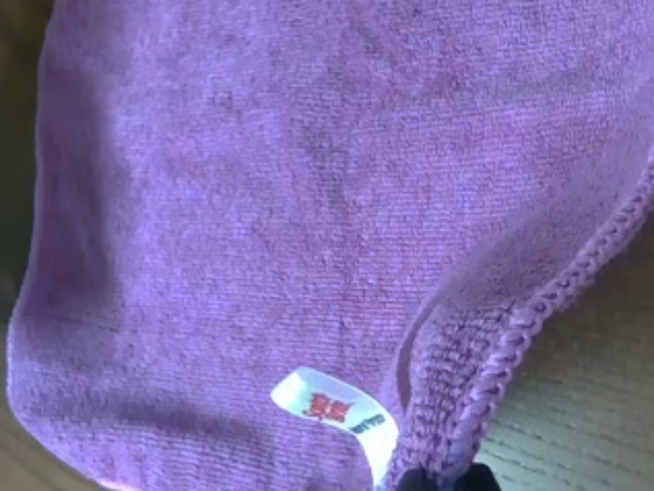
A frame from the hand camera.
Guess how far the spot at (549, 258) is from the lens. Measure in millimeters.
122 millimeters

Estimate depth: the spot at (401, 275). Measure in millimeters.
213 millimeters

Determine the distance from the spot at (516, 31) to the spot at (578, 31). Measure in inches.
0.7 inches

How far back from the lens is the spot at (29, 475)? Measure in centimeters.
30.7 centimeters

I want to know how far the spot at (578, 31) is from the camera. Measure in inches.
7.4 inches

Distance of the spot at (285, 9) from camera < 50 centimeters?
yes

